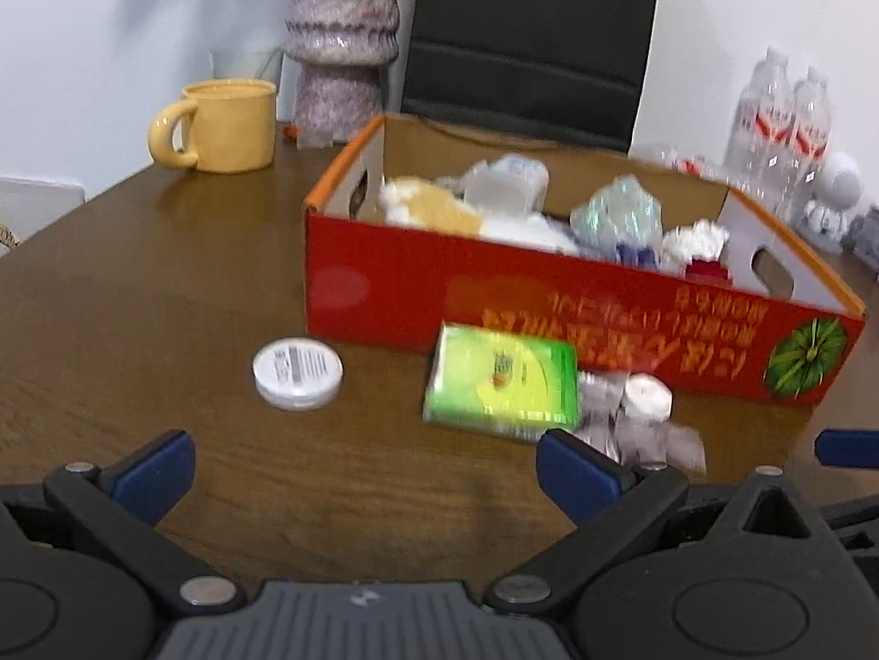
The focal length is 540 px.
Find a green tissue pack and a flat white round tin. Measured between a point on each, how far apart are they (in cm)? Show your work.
Green tissue pack: pixel (504, 382), depth ≈ 22.6 cm
Flat white round tin: pixel (297, 372), depth ≈ 24.0 cm
Difference across the image ≈ 9.1 cm
Depth difference = 24.0 − 22.6 = 1.4 cm
Distance = √(difference across the image² + depth difference²) = √(9.1² + 1.4²) = 9.2 cm
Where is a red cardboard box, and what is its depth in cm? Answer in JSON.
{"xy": [515, 295], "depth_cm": 24.4}
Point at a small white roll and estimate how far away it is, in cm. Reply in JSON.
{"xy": [648, 400], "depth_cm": 24.0}
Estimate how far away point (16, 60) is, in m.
0.76
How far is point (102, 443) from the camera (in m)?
0.20
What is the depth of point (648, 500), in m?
0.08
